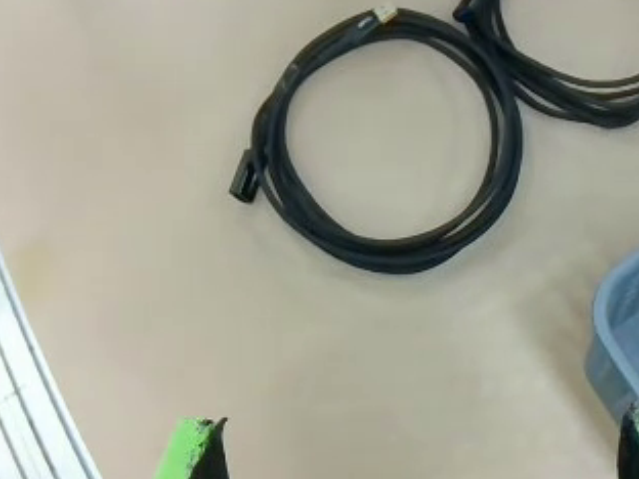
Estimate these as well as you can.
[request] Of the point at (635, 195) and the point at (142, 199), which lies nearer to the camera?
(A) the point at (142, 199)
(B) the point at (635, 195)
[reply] (B)
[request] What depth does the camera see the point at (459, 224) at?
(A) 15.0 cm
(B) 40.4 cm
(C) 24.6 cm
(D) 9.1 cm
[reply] (B)
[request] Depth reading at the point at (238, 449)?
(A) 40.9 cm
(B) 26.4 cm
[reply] (A)
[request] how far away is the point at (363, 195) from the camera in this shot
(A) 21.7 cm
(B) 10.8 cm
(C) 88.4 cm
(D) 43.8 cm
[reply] (D)
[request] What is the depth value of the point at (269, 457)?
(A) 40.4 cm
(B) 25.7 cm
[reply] (A)
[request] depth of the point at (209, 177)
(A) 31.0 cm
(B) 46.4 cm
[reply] (B)
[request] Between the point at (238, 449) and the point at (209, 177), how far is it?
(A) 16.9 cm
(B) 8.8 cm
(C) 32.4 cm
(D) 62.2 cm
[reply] (A)
